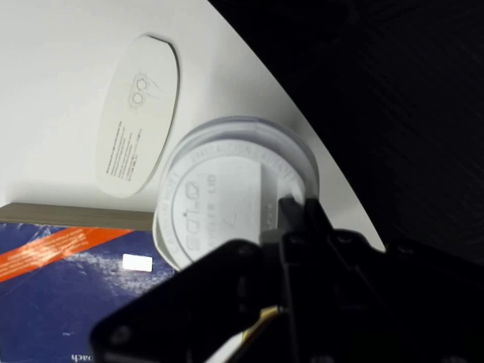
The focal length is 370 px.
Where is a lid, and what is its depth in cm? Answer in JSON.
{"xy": [241, 164], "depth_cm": 17.8}
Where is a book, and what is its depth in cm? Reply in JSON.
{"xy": [73, 261], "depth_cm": 33.8}
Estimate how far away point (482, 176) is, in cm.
114.6
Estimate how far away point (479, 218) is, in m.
1.18
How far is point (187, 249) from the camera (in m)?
0.19
